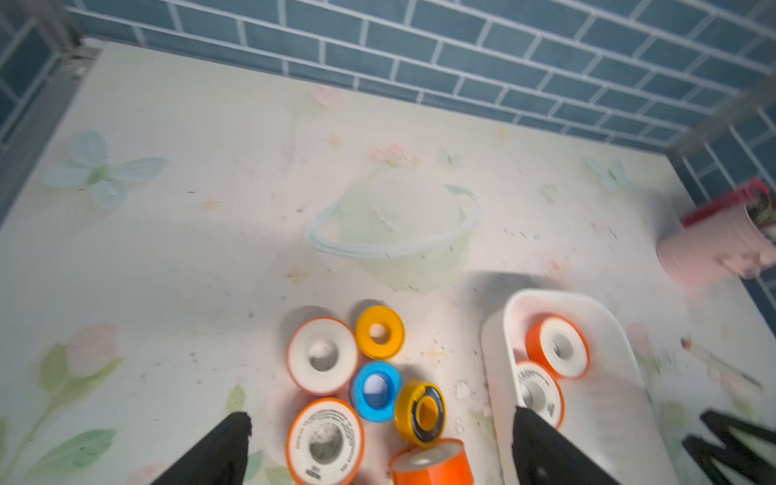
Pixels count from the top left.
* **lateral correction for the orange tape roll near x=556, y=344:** right
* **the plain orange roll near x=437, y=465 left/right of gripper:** right
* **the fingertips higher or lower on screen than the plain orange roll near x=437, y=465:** higher
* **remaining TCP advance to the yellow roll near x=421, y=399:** 120 millimeters
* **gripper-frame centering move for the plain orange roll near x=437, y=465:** 49 millimeters right, then 159 millimeters down
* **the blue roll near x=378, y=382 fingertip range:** 208 millimeters
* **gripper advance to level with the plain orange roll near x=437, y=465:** 68 millimeters
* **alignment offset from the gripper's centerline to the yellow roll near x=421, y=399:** 42 millimeters right, then 150 millimeters down
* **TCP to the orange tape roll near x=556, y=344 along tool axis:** 196 millimeters
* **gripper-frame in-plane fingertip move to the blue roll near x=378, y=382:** 1 millimeter left, then 153 millimeters down
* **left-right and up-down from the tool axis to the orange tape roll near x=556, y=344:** 222 millimeters right, then 154 millimeters down
